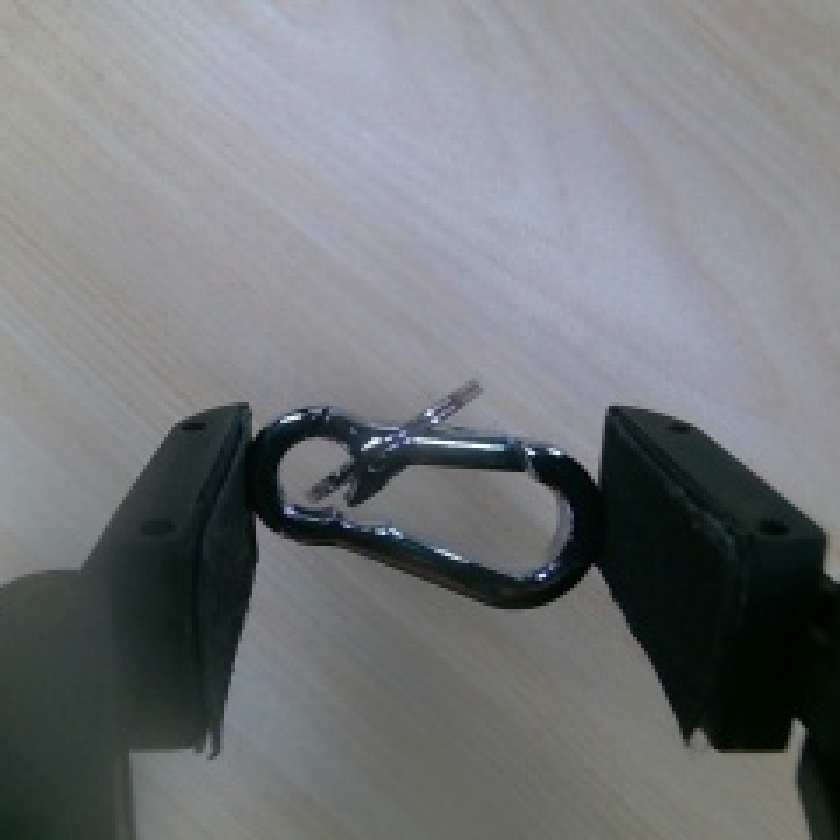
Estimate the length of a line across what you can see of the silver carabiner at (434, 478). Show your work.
Real size ≈ 4.5 cm
Endpoints: (270, 425), (603, 534)
Apparent size = √((603 − 270)² + (534 − 425)²) = 350 px
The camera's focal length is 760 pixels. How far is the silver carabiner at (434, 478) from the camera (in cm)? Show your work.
Distance = focal length × real size / apparent size = 760 × 4.5 / 350 = 9.8 cm
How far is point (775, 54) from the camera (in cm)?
15.2
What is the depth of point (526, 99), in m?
0.155
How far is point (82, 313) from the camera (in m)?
0.164
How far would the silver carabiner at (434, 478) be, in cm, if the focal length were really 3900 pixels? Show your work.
Distance = focal length × real size / apparent size = 3900 × 4.5 / 350 = 50.1 cm
